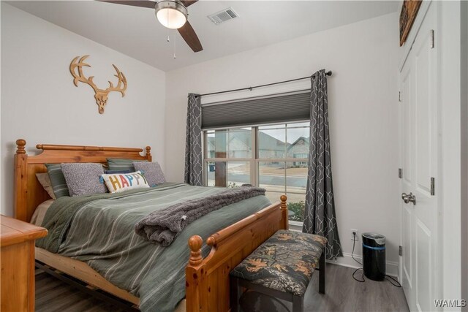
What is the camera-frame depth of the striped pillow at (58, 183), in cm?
236.3
